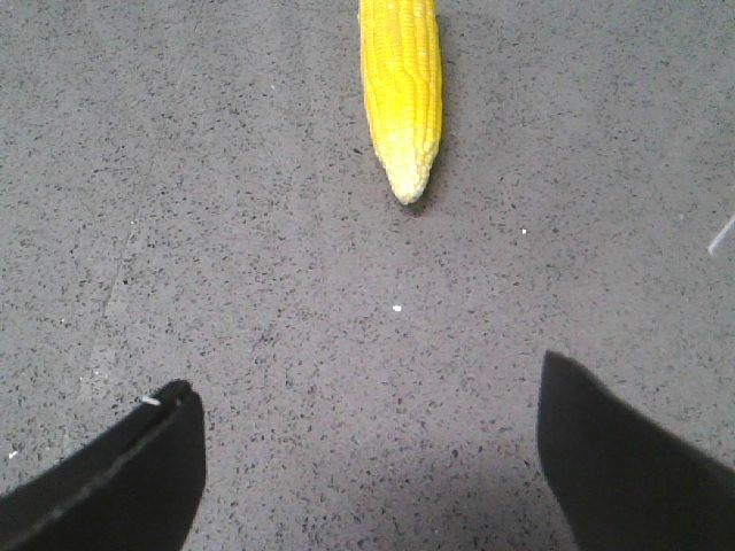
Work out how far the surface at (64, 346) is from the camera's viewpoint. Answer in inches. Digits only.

11.0

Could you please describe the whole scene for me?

A yellow ear of corn lies on a speckled grey surface, with its upper end cut off by the top edge of the photo. Two dark gripper fingers reach in from the bottom corners, and there is nothing between them. A few small pale specks and a short whitish mark at the right edge are also visible on the surface.

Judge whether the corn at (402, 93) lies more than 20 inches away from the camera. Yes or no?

No

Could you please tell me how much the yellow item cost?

I'm sorry, but I can't tell its price from a photo.

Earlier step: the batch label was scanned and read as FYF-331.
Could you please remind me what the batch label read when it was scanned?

The batch label read FYF-331.

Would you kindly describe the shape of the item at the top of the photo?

Long, tapering to a blunt point

